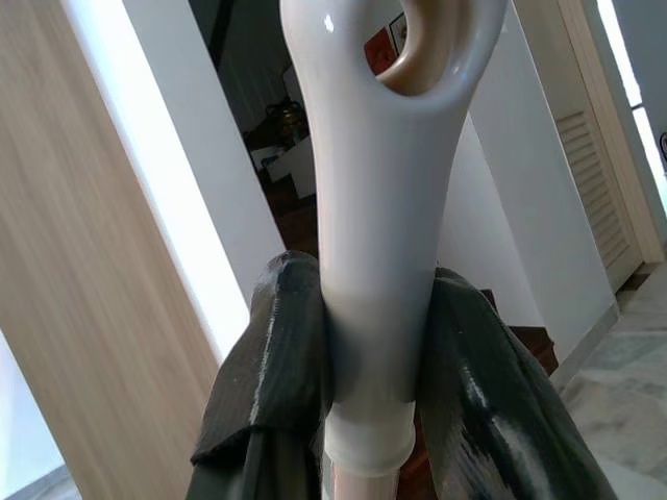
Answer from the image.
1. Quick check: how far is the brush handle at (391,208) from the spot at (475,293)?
Roughly 3.0 centimetres.
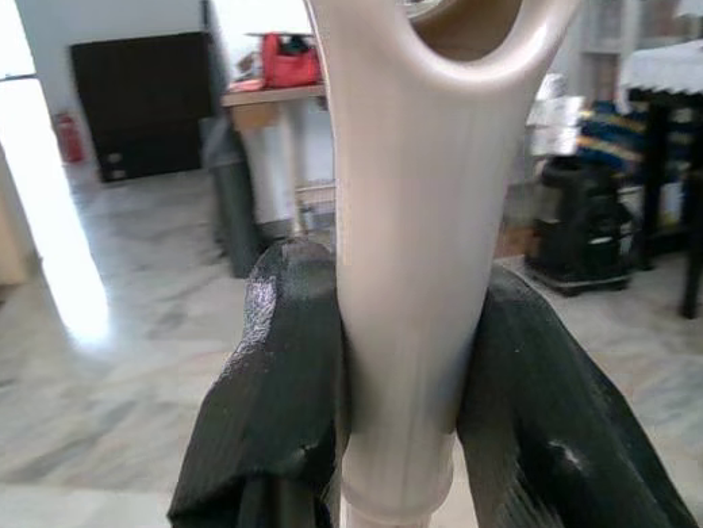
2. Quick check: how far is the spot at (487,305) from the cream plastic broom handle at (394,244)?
Roughly 2.2 centimetres.
